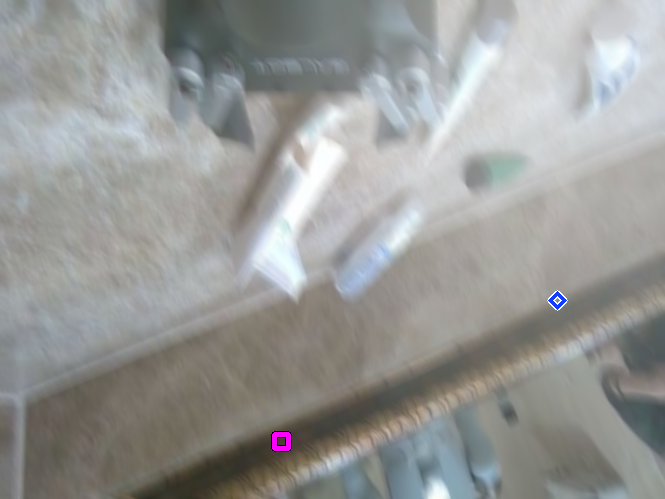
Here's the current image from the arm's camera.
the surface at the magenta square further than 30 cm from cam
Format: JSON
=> {"result": true}
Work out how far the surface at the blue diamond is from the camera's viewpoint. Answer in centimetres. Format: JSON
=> {"result_cm": 47.8}
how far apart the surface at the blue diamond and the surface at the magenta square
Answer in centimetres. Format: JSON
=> {"result_cm": 40.7}
